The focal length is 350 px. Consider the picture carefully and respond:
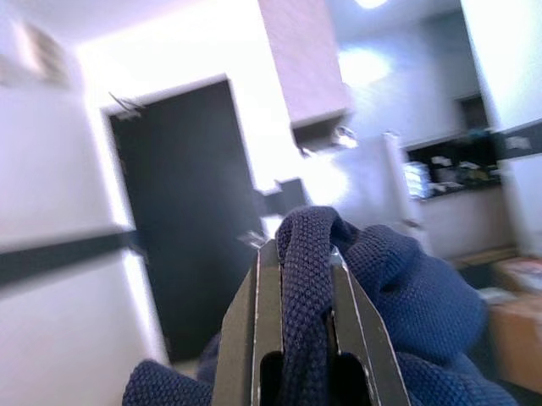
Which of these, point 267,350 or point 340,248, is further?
point 340,248

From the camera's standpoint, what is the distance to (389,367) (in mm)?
64

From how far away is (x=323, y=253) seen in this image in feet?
0.274

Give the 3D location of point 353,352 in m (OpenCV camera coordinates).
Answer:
(0.015, 0.028, 0.064)

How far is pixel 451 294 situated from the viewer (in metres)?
0.104

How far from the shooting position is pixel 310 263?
3.16 inches

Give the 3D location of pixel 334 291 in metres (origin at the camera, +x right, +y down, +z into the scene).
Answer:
(0.013, 0.020, 0.075)

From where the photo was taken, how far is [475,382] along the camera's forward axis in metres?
0.082

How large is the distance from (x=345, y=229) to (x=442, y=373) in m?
0.046

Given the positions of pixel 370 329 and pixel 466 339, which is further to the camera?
pixel 466 339

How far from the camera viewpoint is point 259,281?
0.079 metres

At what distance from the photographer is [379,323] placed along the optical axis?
7.1cm

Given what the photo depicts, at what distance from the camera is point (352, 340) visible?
2.60 inches

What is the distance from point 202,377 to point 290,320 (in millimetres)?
34

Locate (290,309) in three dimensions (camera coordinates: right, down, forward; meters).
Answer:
(0.003, 0.023, 0.072)

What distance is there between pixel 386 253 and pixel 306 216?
1.09 inches

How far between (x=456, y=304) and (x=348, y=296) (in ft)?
0.159

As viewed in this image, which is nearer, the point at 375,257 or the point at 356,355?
the point at 356,355

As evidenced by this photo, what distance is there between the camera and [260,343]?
0.219ft

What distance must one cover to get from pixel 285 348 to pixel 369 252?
0.157ft
